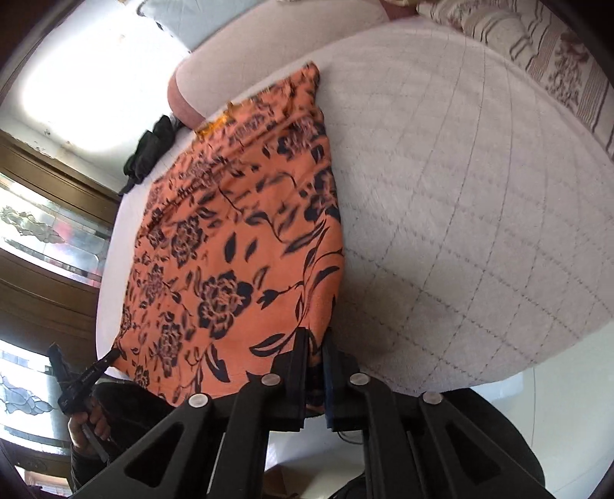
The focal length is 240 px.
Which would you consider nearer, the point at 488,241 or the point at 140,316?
the point at 488,241

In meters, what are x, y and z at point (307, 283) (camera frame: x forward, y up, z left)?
(0.156, -0.009, 0.001)

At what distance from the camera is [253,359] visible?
0.168 metres

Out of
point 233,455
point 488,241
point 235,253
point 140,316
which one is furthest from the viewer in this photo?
point 140,316

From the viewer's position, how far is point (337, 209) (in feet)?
0.594

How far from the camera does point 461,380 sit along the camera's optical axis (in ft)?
0.358

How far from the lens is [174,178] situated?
1.307 ft

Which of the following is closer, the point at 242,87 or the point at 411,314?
the point at 411,314

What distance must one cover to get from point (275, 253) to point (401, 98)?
0.218 m

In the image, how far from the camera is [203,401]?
0.200 ft

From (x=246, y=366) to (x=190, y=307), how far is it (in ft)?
0.366

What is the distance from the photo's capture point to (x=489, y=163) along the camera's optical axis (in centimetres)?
13.4

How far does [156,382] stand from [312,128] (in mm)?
371

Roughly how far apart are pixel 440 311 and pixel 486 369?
0.050 m

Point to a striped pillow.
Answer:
(556,65)

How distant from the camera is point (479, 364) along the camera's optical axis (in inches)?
4.19

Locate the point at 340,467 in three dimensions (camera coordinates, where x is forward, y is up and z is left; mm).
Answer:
(422, -485, -77)

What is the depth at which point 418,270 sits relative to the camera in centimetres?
14.4
